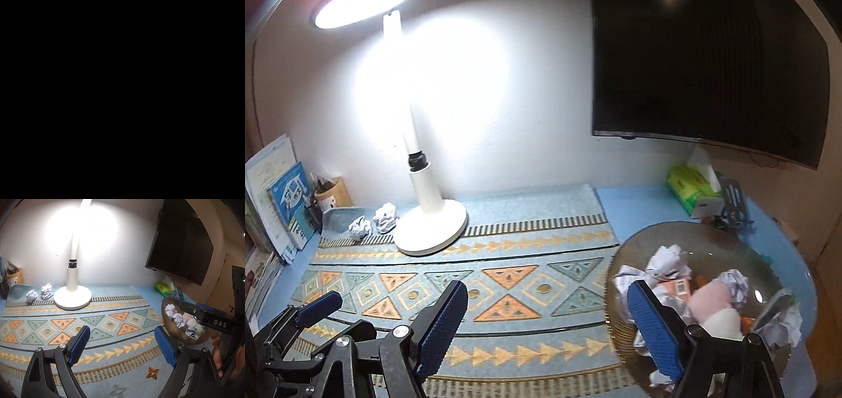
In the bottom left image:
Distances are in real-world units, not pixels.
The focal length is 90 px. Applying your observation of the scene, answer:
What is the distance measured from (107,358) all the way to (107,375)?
45mm

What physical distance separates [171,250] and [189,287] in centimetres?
74.5

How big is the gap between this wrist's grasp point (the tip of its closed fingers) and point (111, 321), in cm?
17.8

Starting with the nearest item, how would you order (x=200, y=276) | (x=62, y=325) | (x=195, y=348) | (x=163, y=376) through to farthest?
(x=163, y=376) < (x=62, y=325) < (x=195, y=348) < (x=200, y=276)

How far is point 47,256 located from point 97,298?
11.91 inches

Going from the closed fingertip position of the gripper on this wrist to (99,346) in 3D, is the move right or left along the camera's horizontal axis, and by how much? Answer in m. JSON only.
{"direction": "left", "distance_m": 0.056}

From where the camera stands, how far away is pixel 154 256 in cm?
37.3

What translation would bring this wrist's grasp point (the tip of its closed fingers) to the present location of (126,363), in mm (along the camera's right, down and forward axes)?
(12, 118, 65)

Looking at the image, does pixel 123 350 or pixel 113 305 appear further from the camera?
pixel 113 305

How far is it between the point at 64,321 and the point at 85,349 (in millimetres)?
115

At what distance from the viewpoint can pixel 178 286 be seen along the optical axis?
2.528ft

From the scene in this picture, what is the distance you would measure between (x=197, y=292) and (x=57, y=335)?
5.375 ft

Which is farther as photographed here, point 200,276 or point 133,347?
point 200,276

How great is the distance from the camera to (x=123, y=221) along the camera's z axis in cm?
31.4

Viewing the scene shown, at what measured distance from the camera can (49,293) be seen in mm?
292

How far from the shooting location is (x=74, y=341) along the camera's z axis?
7.6 cm

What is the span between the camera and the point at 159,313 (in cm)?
40.6

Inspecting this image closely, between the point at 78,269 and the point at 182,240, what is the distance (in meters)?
0.580

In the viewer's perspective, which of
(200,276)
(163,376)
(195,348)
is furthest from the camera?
(200,276)

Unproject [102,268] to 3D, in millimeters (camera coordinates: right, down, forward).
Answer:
(-91, -156, 427)

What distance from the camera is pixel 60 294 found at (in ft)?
1.040

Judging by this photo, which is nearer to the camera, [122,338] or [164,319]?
[122,338]

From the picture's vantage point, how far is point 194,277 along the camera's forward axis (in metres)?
0.635

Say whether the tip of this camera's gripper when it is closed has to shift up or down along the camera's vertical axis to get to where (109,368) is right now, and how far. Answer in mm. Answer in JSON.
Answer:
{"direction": "down", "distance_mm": 120}

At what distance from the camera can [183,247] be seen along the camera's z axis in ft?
1.305

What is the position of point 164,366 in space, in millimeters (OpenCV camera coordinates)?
(119, 184, 197)

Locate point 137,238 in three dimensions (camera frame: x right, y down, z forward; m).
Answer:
(0.083, -0.314, 0.395)
